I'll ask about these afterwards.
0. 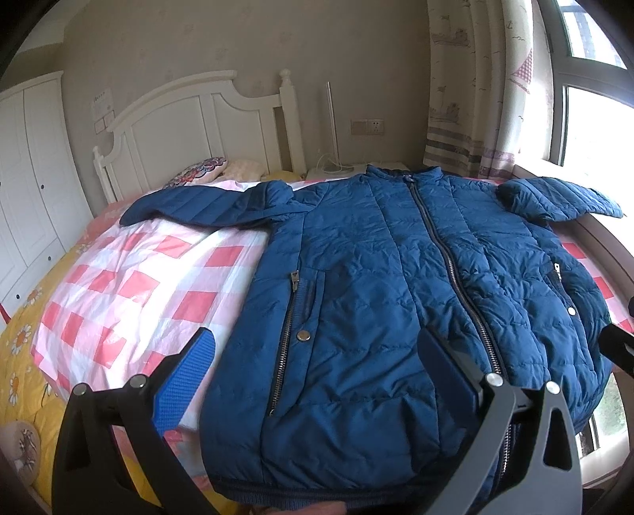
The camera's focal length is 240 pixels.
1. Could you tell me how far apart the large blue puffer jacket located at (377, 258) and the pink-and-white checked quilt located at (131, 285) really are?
358 mm
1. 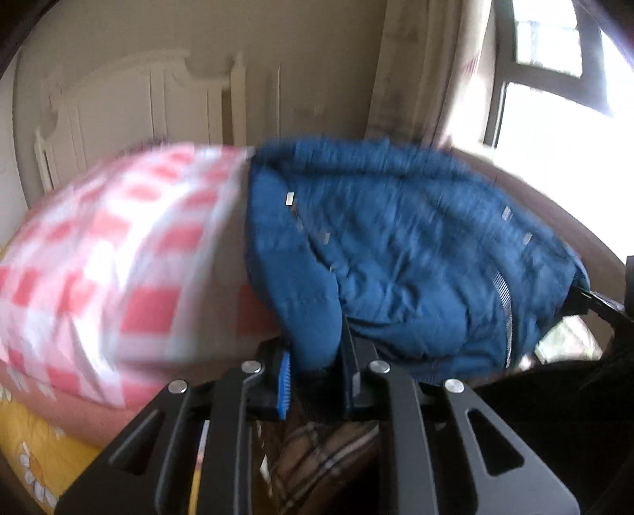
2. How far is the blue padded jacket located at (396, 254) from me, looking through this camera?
220 mm
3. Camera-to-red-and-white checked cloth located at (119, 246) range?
214 mm
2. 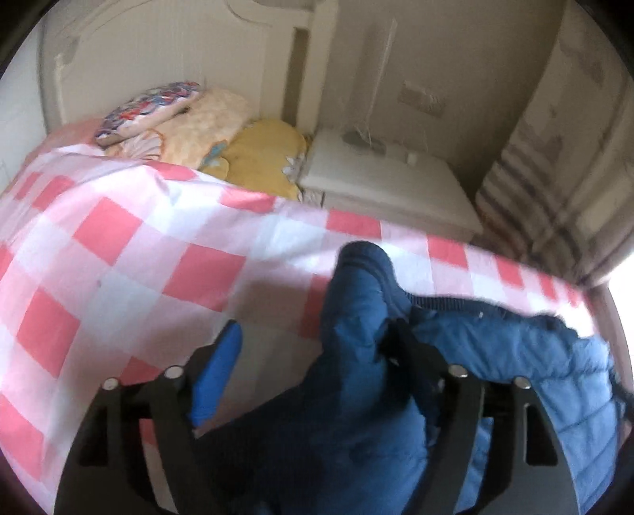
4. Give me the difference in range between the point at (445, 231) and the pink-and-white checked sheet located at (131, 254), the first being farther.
406 mm
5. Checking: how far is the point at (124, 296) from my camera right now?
151 mm
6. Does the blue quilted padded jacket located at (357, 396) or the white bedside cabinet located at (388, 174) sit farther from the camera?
The white bedside cabinet
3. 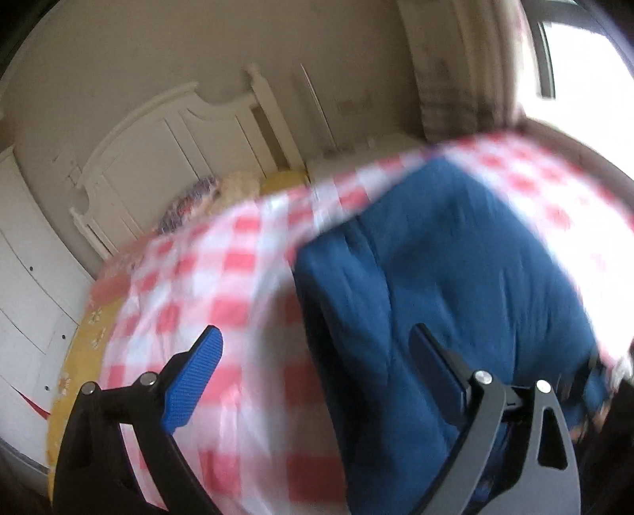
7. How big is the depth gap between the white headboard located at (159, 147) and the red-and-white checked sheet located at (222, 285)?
571 mm
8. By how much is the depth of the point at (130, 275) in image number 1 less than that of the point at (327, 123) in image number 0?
899 mm
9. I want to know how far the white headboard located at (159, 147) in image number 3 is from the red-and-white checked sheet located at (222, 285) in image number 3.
1041 mm
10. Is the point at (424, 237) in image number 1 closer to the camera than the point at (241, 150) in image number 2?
Yes
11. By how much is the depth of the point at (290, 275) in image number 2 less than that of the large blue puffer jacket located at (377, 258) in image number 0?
107 mm
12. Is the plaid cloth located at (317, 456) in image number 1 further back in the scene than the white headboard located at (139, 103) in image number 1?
No
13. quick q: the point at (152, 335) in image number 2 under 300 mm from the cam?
Yes
